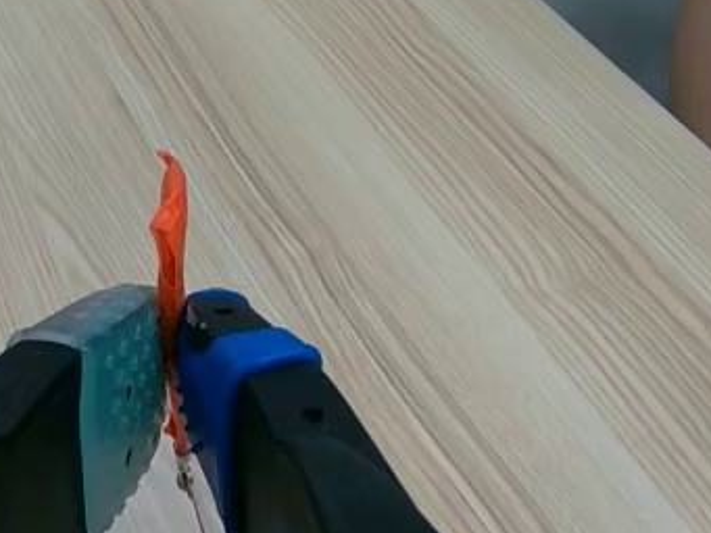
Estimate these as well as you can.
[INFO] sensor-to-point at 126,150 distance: 41.1 centimeters
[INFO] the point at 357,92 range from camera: 45.3 centimeters
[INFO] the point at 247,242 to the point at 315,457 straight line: 30.9 centimeters
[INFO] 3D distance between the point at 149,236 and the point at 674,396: 24.3 centimeters
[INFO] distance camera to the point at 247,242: 38.5 centimeters
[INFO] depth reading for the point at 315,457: 8.1 centimeters
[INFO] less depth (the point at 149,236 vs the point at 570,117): The point at 149,236
